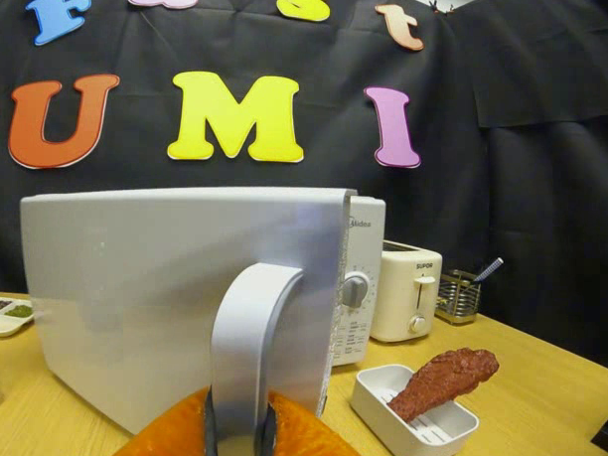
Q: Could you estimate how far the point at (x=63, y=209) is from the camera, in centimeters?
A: 17.4 centimeters from the camera.
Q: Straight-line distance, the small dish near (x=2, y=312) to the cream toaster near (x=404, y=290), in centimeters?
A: Just about 68.7 centimeters.
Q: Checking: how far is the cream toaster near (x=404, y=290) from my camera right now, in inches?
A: 18.1 inches.
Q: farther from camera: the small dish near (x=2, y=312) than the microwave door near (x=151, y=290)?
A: yes
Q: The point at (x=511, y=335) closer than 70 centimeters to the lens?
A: yes
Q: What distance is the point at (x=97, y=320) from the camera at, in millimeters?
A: Maybe 168 millimeters.
